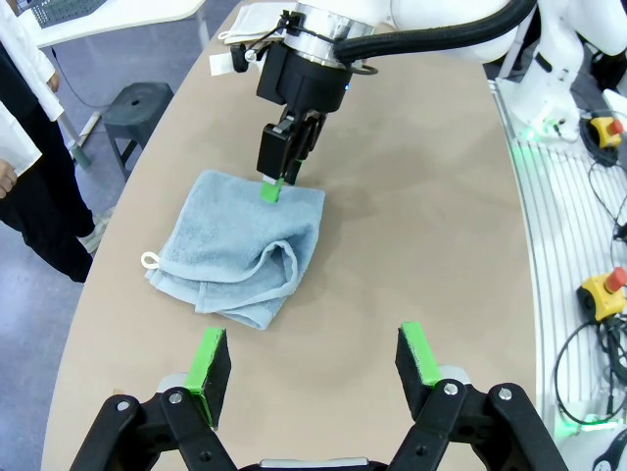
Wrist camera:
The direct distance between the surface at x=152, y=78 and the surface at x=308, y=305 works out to 2.253 metres.
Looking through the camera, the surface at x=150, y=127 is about 1.261 metres away.
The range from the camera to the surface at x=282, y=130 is 0.342 metres.
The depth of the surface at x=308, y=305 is 0.406 metres.
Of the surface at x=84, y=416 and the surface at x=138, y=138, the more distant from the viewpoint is the surface at x=138, y=138.
